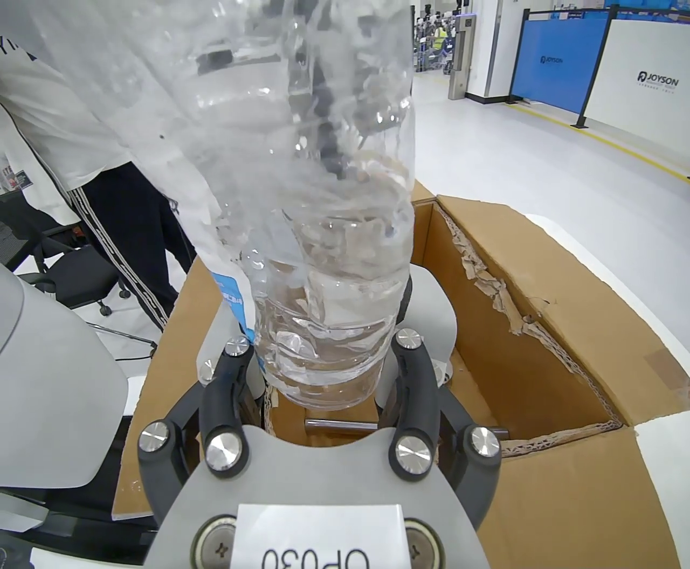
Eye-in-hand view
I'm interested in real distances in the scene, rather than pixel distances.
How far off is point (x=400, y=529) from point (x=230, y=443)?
0.041 meters
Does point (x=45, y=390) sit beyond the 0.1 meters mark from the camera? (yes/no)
yes
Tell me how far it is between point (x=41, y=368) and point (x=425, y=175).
2.328 meters
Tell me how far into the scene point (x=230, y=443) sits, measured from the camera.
0.061 meters
